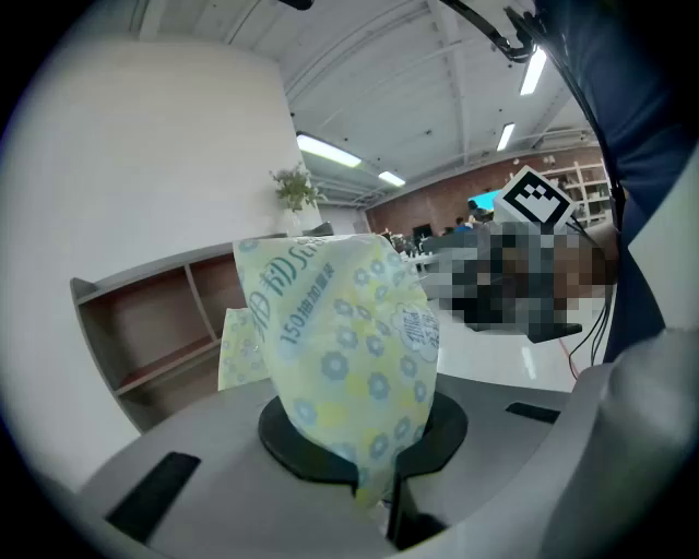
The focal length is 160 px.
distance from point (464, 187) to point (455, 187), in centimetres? 23.9 cm
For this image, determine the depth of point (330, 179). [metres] 3.234 m
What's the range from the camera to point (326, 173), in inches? 116.2 in
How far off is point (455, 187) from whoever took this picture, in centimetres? 369.9 cm
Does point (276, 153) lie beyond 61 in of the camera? No
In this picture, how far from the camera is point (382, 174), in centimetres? 311.6 cm
